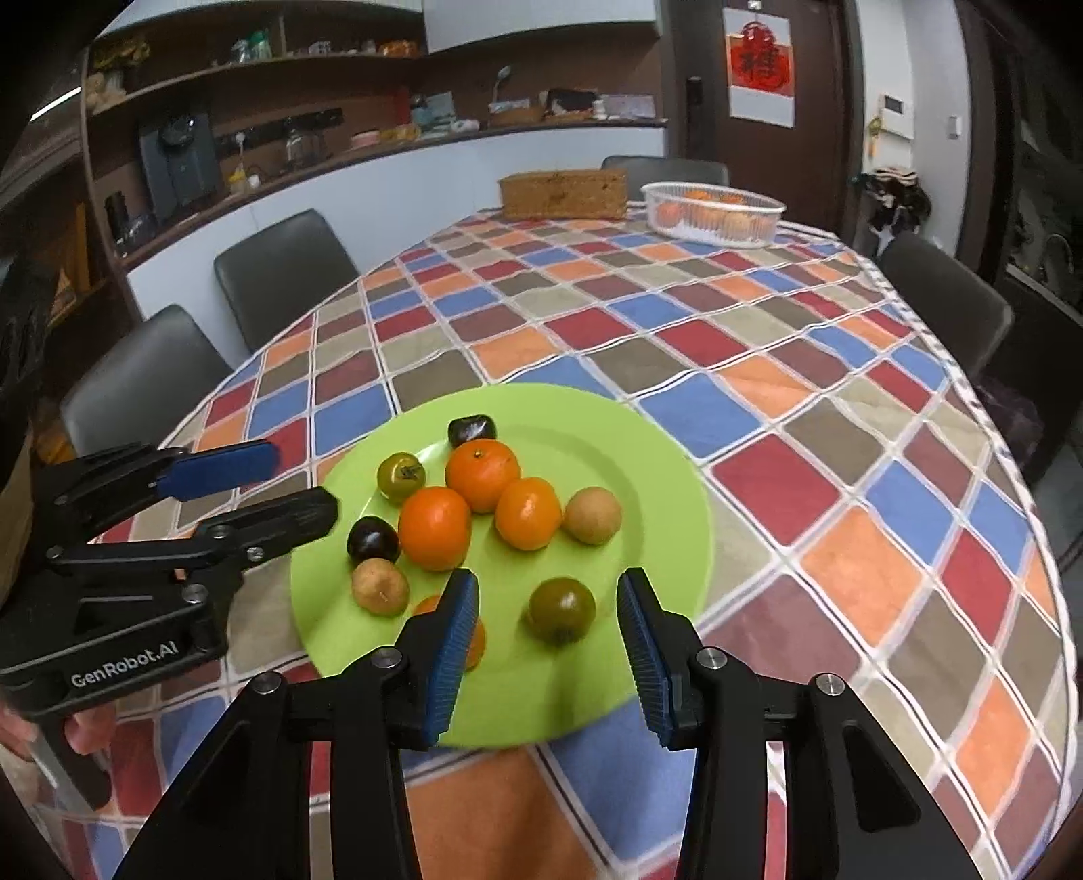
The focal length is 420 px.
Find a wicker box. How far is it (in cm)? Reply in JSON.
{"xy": [592, 193], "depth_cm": 68.0}
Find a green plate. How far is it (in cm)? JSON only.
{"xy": [528, 692], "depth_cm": 14.5}
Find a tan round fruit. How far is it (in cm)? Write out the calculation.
Location: (592, 514)
Edges: (572, 536), (613, 495)
Span in pixels = sqrt((613 - 572)^2 + (536 - 495)^2) = 58 px
True span ≈ 2.7 cm
Depth = focal length * true span / span in pixels = 420 * 2.7 / 58 = 19.6 cm
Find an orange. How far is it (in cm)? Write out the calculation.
Location: (528, 508)
Edges: (508, 543), (549, 483)
Span in pixels = sqrt((549 - 508)^2 + (543 - 483)^2) = 73 px
True span ≈ 3.4 cm
Depth = focal length * true span / span in pixels = 420 * 3.4 / 73 = 19.6 cm
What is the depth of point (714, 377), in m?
0.302
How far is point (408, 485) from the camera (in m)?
0.222
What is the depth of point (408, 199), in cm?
125.0
